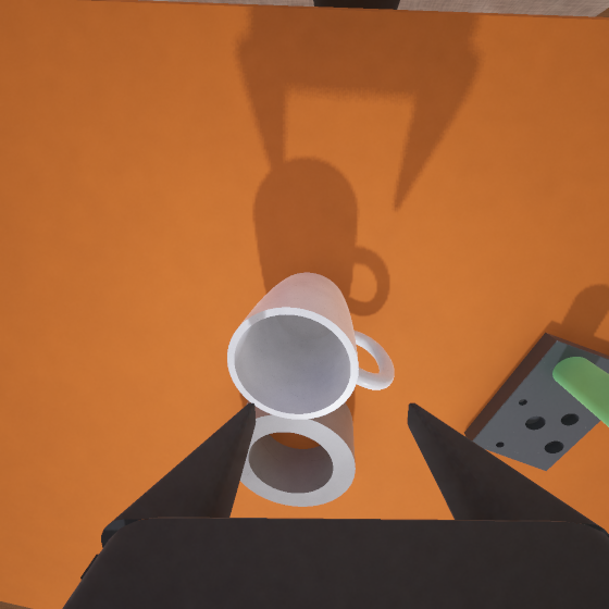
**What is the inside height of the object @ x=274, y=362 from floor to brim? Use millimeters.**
roughly 84 millimetres

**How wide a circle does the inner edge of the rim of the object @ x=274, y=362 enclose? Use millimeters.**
roughly 67 millimetres

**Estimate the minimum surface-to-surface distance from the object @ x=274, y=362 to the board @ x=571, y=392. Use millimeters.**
roughly 119 millimetres

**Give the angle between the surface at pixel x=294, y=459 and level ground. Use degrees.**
roughly 90°

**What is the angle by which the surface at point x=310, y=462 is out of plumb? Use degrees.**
roughly 0°

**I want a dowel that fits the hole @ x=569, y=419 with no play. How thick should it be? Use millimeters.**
roughly 13 millimetres

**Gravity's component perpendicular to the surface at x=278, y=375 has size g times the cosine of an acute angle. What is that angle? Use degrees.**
roughly 88°

